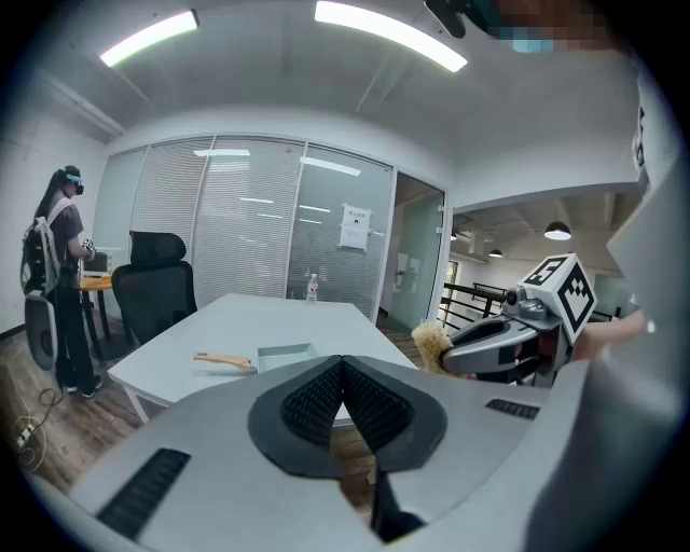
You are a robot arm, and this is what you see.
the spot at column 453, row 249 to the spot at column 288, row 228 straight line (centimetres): 250
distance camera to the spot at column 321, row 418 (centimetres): 8
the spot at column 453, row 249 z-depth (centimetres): 233
